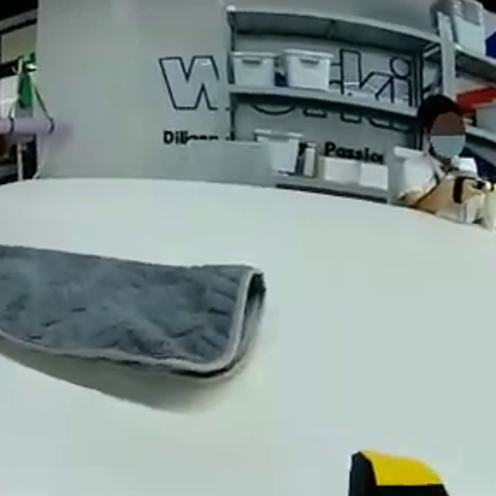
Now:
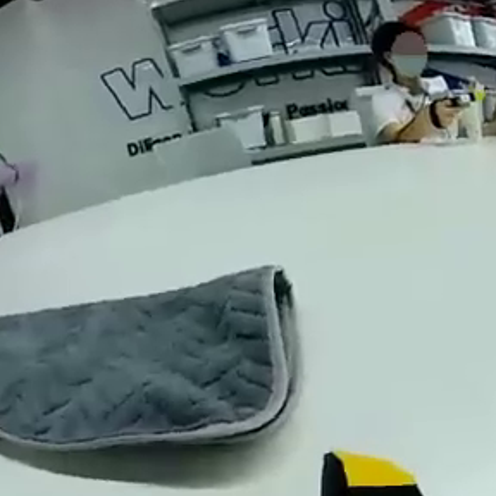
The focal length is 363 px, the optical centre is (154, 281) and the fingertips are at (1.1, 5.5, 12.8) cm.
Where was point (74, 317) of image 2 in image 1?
[81, 263]
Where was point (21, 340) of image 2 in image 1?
[30, 268]
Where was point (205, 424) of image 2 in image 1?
[167, 357]
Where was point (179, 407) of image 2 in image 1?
[151, 344]
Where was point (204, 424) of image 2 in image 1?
[166, 356]
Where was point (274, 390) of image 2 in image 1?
[224, 353]
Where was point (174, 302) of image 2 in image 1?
[169, 274]
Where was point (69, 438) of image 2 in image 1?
[59, 346]
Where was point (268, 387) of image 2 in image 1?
[220, 349]
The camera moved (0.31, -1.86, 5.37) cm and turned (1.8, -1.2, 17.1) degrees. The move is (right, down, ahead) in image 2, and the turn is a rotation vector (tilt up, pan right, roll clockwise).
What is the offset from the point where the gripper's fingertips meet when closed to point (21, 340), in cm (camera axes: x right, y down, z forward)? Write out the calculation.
Same point in image 1: (30, 268)
Lens distortion: too large to triangulate
Depth ~ 31.5 cm
Right of the camera ~ -12.2 cm
Down from the camera ~ 5.4 cm
Offset = (right, down, depth) - fingertips = (-12.2, 5.4, 31.5) - (1.1, 5.5, 12.8) = (-13.3, -0.1, 18.7) cm
Would closing now pinch that exact spot? no
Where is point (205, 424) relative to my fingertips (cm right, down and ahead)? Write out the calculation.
Same point in image 1: (167, 357)
Lens distortion: too large to triangulate
Depth ~ 15.9 cm
Right of the camera ~ 2.4 cm
Down from the camera ~ 6.7 cm
Offset = (right, down, depth) - fingertips = (2.4, 6.7, 15.9) - (1.1, 5.5, 12.8) = (1.3, 1.2, 3.1) cm
Would closing now pinch that exact spot? no
